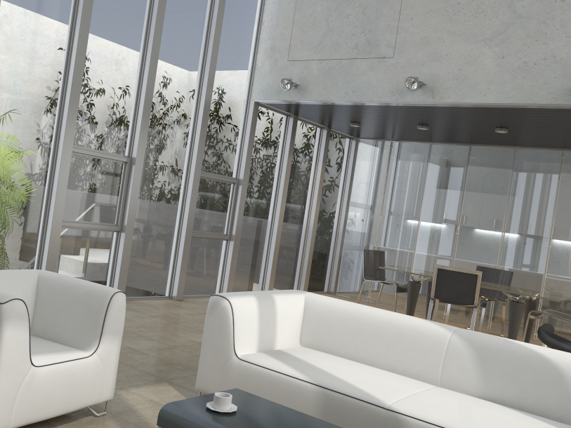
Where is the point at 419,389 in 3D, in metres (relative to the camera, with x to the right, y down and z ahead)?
(0.75, 0.98, 3.46)

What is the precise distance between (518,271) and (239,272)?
398cm

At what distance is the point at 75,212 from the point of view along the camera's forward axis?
652 cm

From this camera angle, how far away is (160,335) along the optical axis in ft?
18.5

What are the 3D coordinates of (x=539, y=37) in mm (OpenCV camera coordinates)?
(2550, -1771, 6230)

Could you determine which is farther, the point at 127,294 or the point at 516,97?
the point at 127,294

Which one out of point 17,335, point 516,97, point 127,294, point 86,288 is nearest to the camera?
point 17,335

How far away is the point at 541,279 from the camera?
8.61 m

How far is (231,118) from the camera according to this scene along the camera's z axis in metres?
8.24

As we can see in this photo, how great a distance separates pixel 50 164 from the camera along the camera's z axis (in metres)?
6.23

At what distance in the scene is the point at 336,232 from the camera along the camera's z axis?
1065cm

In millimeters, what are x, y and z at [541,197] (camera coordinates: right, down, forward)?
(3608, -232, 8709)

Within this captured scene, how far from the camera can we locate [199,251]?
8058 millimetres

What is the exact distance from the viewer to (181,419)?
8.24 ft

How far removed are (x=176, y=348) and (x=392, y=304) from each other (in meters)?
5.42

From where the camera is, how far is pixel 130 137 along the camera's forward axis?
6.97 metres

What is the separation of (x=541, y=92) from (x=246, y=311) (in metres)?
4.06

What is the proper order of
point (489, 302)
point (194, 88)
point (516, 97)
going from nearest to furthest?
1. point (516, 97)
2. point (194, 88)
3. point (489, 302)

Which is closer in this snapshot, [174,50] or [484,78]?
[484,78]

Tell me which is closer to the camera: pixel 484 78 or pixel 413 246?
pixel 484 78

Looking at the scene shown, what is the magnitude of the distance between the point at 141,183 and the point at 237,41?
93.2 inches

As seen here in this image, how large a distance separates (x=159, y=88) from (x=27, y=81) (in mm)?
1619

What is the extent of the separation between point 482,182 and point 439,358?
6084 mm
